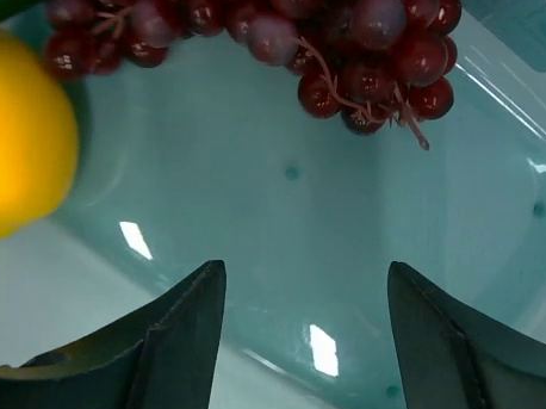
If you guide a person facing the camera toward the tray at pixel (x=544, y=172) by clock directions, with 12 straight ahead, is it closer to 3 o'clock or 9 o'clock?
9 o'clock
If the tray at pixel (x=544, y=172) gets towed away from the middle of the image, which side goes last, right or left?
left
